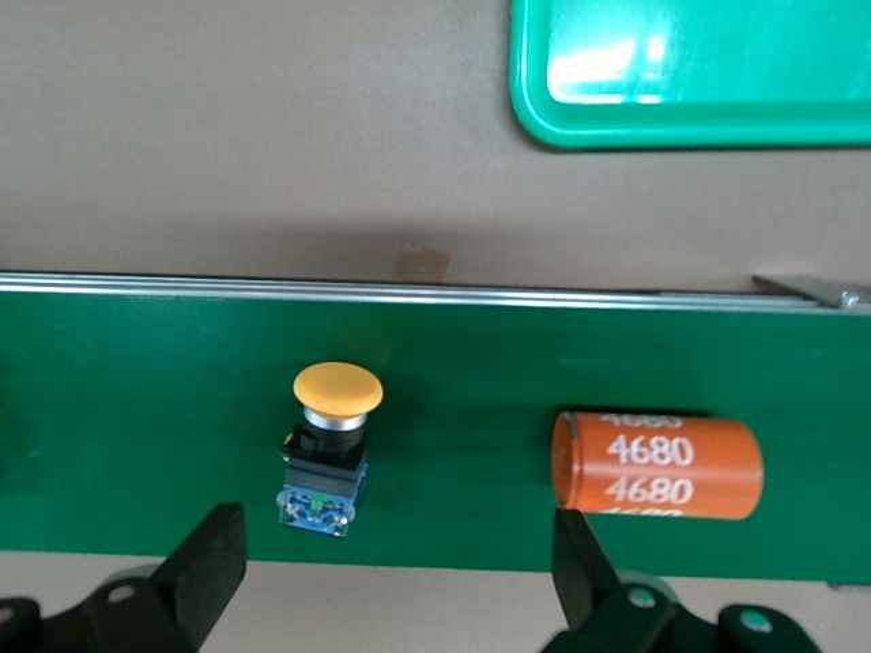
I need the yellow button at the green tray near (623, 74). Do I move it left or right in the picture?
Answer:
Right
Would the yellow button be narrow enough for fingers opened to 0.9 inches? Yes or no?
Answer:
No
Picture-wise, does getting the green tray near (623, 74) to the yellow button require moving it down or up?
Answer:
Down
